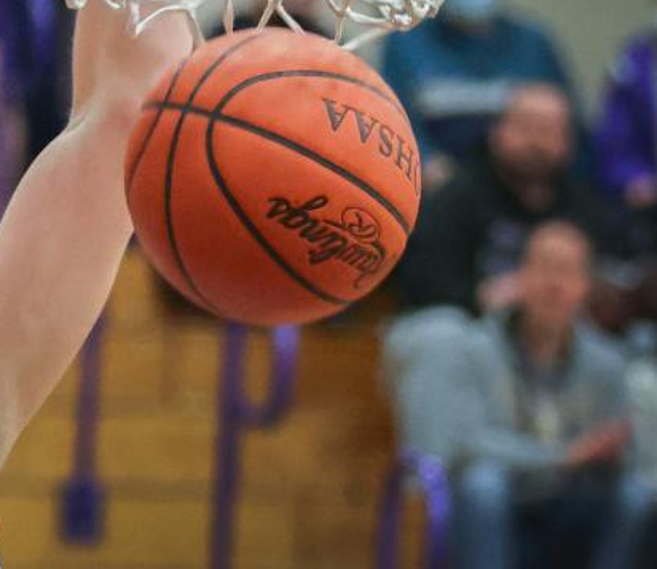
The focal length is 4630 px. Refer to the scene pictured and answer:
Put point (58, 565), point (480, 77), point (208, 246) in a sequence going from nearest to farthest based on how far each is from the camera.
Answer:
point (208, 246)
point (58, 565)
point (480, 77)

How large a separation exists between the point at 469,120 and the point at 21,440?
2.37m

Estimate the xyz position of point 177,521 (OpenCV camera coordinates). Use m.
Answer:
(-0.41, 0.65, 12.71)

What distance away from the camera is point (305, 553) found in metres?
12.9

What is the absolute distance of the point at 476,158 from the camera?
45.3 feet

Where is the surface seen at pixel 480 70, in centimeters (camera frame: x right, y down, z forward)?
(49, -69, 1487)

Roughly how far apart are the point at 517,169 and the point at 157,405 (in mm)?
1276

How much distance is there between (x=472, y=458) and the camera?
12.1 meters

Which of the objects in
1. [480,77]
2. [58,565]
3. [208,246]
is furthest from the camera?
[480,77]

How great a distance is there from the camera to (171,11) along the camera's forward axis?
5.82 metres

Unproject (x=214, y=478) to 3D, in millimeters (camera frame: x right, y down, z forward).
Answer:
(-301, 514, 12248)

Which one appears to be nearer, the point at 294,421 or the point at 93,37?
the point at 93,37

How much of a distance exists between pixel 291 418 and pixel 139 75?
25.8ft

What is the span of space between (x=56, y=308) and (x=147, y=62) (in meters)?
0.41

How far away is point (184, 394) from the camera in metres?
13.6

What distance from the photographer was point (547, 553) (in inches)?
486

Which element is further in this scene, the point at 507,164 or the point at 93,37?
the point at 507,164

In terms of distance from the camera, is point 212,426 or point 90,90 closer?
point 90,90

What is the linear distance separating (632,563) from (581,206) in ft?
8.50

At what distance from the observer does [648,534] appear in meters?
11.5

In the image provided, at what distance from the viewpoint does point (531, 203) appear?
13.7 metres

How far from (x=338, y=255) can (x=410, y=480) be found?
7415 millimetres

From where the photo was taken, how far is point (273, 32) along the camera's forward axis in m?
5.62
